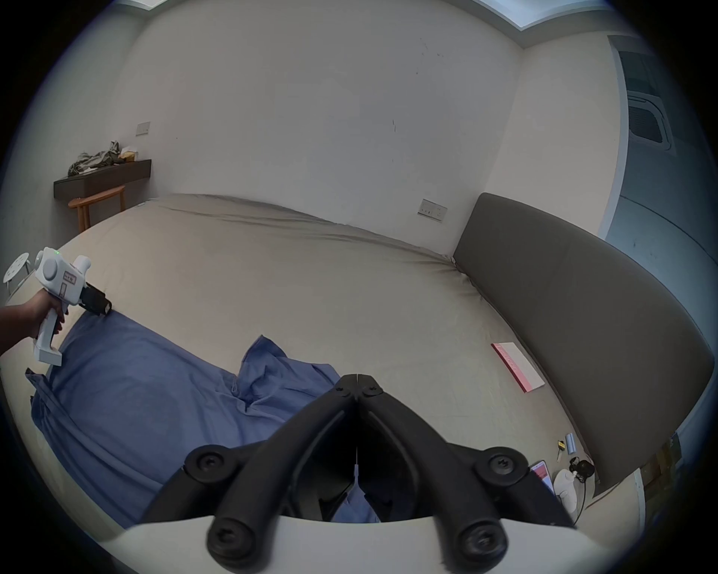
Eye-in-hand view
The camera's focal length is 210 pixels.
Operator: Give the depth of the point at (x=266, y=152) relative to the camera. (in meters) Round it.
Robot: 0.97m
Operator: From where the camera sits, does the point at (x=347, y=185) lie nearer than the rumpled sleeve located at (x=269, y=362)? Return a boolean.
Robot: False
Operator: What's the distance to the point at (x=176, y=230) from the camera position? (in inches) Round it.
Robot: 24in
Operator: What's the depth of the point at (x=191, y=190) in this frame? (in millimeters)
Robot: 1013mm
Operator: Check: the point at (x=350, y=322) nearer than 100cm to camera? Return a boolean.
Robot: True
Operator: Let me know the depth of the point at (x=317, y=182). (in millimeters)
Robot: 1092mm
